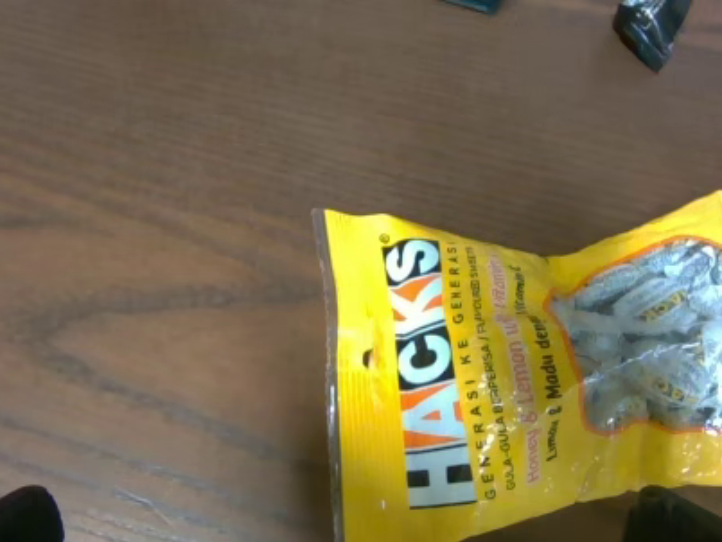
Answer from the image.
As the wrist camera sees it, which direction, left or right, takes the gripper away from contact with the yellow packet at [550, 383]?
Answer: left
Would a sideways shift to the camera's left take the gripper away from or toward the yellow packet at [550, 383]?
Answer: away from
